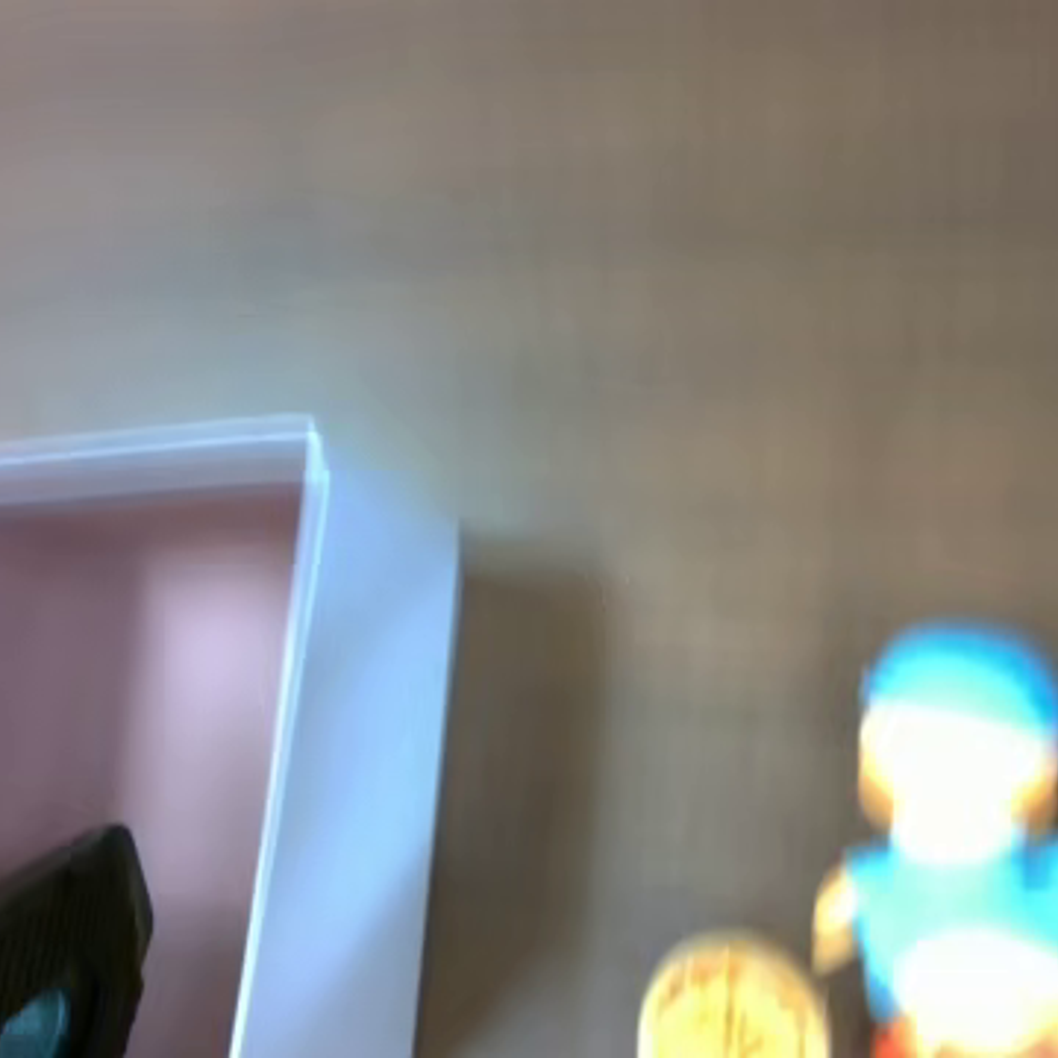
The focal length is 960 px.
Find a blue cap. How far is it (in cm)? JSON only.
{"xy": [971, 671], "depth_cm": 24.1}
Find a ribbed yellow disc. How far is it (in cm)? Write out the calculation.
Location: (730, 1009)
Endpoints: (648, 994), (815, 994)
Apparent span = 815 − 648 = 167 px
Real span ≈ 4.5 cm
Depth = focal length × real span / apparent span = 960 × 4.5 / 167 = 25.9 cm
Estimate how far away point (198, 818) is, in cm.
33.9
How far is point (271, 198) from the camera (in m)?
0.42
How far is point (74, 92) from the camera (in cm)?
48.7
